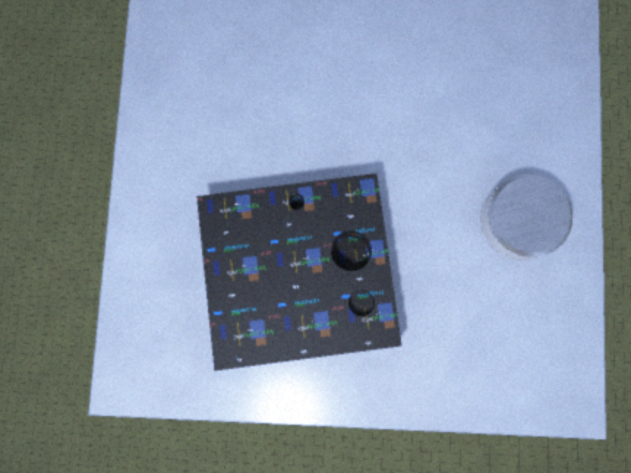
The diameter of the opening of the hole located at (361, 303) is 1.0 inches.
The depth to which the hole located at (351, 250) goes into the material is 1.5 inches.
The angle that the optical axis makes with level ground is 80 degrees.
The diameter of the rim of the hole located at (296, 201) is 0.6 inches.
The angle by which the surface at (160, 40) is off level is 0 degrees.
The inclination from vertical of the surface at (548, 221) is 90 degrees.
